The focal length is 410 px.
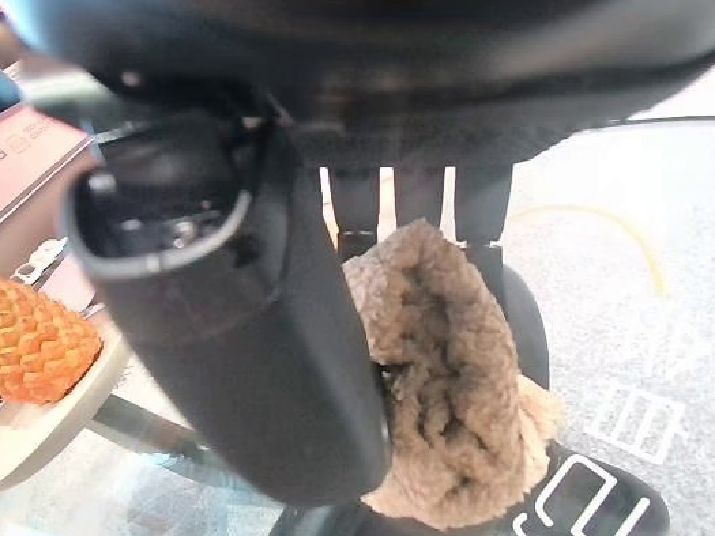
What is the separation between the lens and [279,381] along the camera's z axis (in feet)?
0.200

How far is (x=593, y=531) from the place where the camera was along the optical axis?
11.7 centimetres

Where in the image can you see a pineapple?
(12, 342)

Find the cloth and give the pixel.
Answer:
(451, 365)

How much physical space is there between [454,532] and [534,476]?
0.065 metres

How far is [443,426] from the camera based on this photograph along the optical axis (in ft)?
0.279

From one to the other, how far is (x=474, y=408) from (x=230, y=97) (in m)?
0.072

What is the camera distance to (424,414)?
3.37 inches

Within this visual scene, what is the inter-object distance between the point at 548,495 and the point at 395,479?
75mm

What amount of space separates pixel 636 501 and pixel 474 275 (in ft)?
0.308

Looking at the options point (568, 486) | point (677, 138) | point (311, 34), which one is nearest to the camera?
point (311, 34)

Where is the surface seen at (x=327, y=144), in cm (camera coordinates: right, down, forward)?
(-0.4, -1.9, 6.3)

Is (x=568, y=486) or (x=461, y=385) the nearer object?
(x=461, y=385)

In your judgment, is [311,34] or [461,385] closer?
[311,34]

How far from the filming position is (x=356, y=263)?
95mm

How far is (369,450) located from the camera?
7.6cm

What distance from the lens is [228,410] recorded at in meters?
0.063

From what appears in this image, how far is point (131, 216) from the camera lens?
0.054 m

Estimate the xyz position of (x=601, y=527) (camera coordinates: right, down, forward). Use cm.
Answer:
(7.3, 7.8, 11.6)
